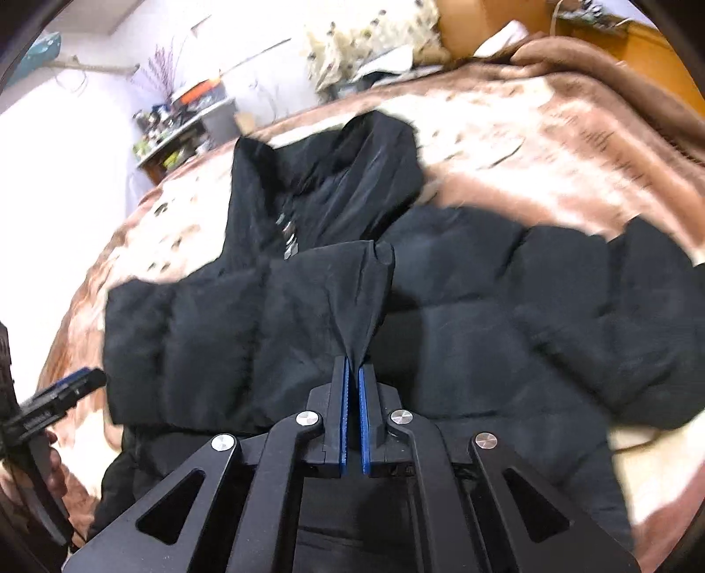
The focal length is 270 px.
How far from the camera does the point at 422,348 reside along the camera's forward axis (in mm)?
172

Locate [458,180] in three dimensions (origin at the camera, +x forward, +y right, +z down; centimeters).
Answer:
(30.7, 13.9, -14.9)

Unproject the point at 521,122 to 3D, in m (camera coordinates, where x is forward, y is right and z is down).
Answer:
(0.370, 0.337, -0.341)

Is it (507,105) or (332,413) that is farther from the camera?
(507,105)

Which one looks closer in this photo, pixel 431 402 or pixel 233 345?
pixel 431 402

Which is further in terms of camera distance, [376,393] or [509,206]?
[509,206]

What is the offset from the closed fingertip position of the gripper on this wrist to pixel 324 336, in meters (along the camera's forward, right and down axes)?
(0.032, -0.016, -0.012)

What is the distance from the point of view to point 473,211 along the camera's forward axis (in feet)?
0.74

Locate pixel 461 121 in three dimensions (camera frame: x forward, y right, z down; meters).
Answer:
(0.439, 0.228, -0.358)

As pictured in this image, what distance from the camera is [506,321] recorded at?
159mm

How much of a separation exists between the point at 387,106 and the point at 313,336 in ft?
2.39

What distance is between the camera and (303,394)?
153 millimetres

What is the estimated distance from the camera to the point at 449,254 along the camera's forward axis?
20.5 centimetres

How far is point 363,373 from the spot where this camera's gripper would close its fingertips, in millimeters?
17

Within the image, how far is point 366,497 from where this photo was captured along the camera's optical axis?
0.382ft

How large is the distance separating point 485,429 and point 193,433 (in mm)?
197

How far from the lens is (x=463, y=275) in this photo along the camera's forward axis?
19.2 cm

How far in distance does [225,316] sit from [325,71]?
174.3cm

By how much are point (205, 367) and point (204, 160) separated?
44.22 inches

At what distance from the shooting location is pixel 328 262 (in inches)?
6.72

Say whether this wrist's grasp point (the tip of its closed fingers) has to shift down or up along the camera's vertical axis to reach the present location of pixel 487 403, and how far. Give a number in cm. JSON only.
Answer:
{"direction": "down", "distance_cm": 2.7}

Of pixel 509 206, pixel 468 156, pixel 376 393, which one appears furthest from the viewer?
pixel 468 156

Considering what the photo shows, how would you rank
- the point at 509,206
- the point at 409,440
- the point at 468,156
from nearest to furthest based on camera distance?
the point at 409,440 → the point at 509,206 → the point at 468,156

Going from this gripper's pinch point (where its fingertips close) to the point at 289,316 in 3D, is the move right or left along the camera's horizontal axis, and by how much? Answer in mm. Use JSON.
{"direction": "left", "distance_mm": 41}

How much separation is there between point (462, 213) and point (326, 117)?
74.2 cm

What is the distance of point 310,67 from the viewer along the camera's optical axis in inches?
47.65

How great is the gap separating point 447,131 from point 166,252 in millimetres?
628
